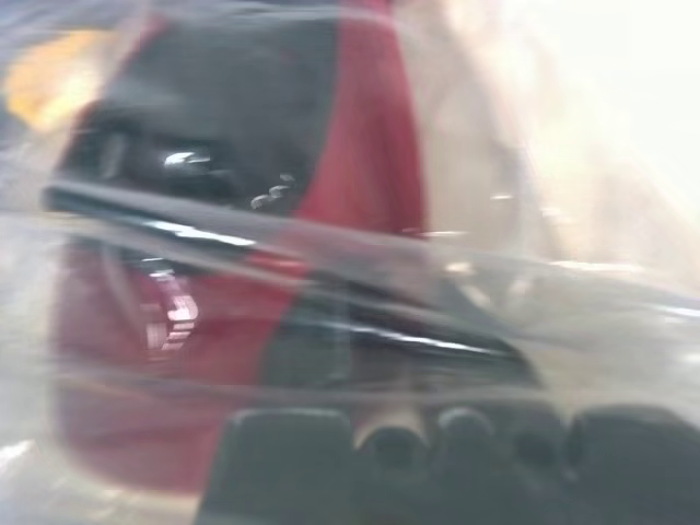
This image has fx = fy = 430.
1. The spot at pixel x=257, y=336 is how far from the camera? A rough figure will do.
Roughly 13 cm from the viewpoint.
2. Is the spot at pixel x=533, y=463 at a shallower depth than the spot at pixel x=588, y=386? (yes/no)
Yes.
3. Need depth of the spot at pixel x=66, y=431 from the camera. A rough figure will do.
I'd estimate 13 cm.
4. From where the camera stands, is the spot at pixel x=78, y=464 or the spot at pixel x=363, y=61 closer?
It looks like the spot at pixel x=78, y=464 is nearer.
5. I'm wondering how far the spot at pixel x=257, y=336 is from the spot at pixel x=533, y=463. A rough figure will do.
Close to 9 cm.
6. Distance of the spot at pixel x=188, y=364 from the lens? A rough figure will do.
Around 13 cm.
